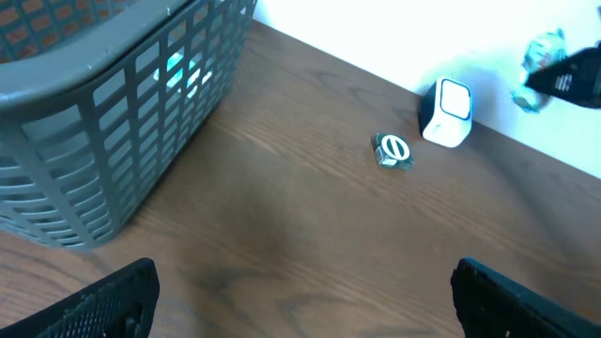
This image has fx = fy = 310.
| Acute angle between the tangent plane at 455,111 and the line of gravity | 75° |
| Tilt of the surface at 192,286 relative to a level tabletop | 0° |
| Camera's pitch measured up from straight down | 39° |
